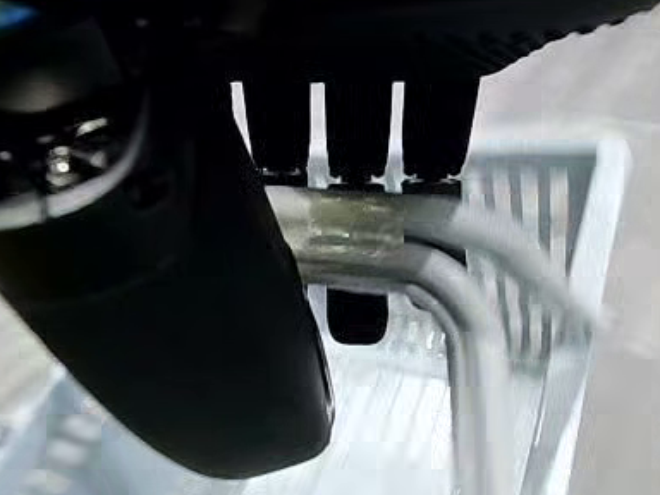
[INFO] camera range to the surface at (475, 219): 0.11 m
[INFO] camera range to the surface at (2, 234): 0.06 m
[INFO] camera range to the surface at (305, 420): 0.09 m
